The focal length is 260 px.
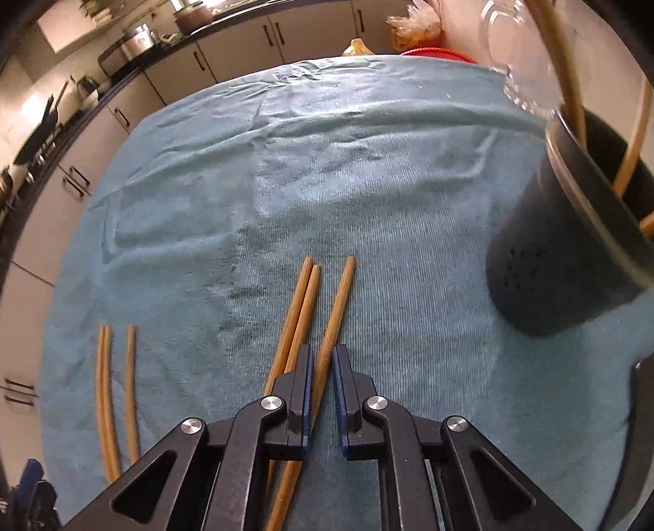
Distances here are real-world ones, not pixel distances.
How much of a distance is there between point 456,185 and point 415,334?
0.360ft

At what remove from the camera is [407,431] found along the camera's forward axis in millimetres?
62

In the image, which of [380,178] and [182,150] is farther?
[182,150]

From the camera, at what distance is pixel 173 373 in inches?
5.20

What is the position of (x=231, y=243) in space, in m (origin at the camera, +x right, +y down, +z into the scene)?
(-0.064, -0.016, 0.165)

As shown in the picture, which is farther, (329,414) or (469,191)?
(469,191)

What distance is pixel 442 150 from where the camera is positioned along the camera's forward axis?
6.96 inches

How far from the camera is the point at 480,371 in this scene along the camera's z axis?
110mm

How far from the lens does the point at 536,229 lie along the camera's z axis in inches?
3.08

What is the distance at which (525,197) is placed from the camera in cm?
8.8

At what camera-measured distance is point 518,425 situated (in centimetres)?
9.1

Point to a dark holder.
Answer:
(548, 264)

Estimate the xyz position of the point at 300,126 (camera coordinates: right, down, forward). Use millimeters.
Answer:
(-23, -128, 213)

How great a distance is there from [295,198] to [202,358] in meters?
0.120

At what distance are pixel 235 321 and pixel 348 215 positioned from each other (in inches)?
3.71

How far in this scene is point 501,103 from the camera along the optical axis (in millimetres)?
209

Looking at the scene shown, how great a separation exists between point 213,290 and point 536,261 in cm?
17.5

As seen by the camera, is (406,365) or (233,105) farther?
(233,105)
